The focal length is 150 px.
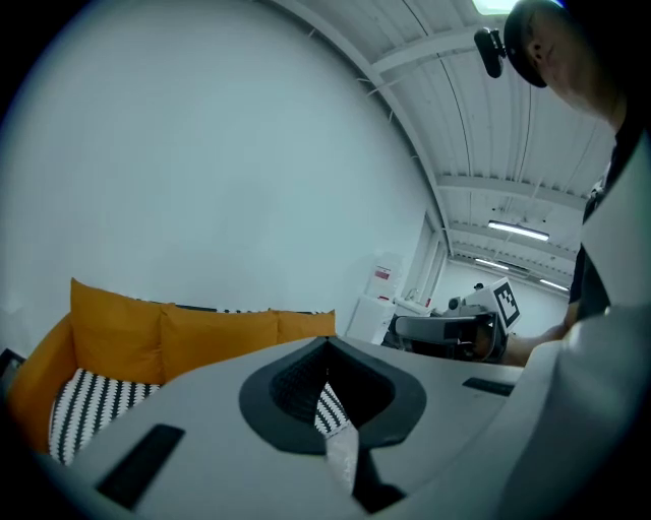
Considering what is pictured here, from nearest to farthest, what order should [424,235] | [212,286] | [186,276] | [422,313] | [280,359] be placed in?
[280,359] < [186,276] < [212,286] < [422,313] < [424,235]

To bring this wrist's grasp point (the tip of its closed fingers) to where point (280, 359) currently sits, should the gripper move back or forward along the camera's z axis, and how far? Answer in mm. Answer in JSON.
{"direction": "back", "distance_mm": 33}

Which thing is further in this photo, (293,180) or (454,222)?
(454,222)

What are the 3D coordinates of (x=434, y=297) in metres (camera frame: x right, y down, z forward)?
(4.195, 1.362, 5.041)

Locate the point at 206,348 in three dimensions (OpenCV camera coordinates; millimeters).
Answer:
(-480, 360, 488)

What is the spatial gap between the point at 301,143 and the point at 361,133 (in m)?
0.635

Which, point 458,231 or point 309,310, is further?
point 458,231

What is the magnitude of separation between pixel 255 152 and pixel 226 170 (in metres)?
0.179

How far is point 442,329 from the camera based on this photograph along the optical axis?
0.140 metres

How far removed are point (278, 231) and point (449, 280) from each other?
21.398ft

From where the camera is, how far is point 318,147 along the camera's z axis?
34.21 inches

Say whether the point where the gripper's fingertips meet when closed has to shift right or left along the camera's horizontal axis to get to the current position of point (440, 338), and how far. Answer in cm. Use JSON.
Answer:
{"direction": "right", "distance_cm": 12.3}

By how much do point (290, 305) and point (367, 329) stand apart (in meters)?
0.813

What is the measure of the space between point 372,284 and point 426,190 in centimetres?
206.7

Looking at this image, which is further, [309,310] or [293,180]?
[309,310]

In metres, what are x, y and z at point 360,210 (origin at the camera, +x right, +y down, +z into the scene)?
(0.308, -0.433, 1.255)

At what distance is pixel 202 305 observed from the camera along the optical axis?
2.196 feet

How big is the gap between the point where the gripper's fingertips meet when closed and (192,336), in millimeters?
662

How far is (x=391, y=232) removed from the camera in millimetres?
1669

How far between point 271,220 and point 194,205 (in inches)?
15.43

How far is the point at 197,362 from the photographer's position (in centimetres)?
48.6

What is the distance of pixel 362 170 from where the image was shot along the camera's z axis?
1159mm

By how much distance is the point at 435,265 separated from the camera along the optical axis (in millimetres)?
4205

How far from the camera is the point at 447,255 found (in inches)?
195.64

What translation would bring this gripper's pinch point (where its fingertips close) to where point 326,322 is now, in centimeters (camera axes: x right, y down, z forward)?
(0.3, 36.4, 89.5)

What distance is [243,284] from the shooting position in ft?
2.618

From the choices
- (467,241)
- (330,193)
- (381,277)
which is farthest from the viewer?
(467,241)
